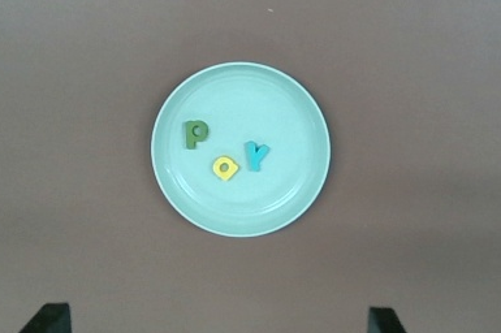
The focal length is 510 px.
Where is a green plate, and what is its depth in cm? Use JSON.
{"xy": [267, 206], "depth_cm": 59.0}
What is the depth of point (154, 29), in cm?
56.1
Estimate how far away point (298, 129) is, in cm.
57.2
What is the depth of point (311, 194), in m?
0.573
